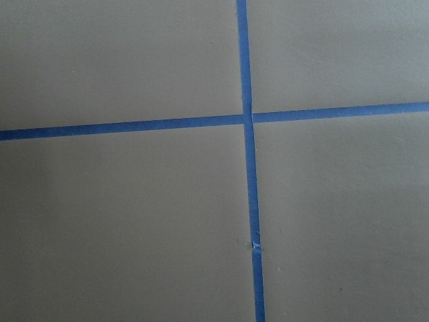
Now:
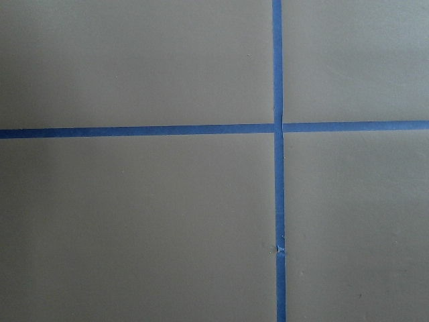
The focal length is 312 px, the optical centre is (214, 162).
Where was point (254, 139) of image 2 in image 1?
[223, 132]
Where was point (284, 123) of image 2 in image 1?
[254, 113]
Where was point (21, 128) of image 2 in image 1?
out of view
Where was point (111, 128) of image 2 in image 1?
[71, 127]
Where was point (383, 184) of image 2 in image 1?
[360, 173]
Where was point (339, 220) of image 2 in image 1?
[316, 212]
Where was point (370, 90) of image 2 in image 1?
[343, 73]
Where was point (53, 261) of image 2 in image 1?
[20, 269]
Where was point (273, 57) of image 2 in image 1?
[239, 43]
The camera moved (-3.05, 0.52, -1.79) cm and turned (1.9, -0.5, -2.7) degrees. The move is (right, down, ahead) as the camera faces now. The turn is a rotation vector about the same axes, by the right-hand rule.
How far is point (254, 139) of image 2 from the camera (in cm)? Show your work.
Same point in image 1: (223, 132)
Lens distortion: small
With the camera's turn undone = (223, 132) rotated by (-1.9, 0.5, 2.7) degrees = (227, 143)
Disparity in x = 227 - 254 = -27 px
Pixels from centre = 227 - 214 = 13 px
Depth = (focal length * move right - pixels from centre * move ahead) / disparity = (312 * (-3.05) - 13 * (-1.79)) / (-27) = (-951.6 - (-23.27)) / (-27) = -928.33 / (-27) = 34.4 cm
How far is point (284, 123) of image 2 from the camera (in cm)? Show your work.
Same point in image 1: (254, 113)
Lens distortion: small
With the camera's turn undone = (254, 113) rotated by (-1.9, 0.5, 2.7) degrees = (259, 125)
Disparity in x = 259 - 284 = -25 px
Pixels from centre = 259 - 214 = 45 px
Depth = (focal length * move right - pixels from centre * move ahead) / disparity = (312 * (-3.05) - 45 * (-1.79)) / (-25) = (-951.6 - (-80.55)) / (-25) = -871.05 / (-25) = 34.8 cm
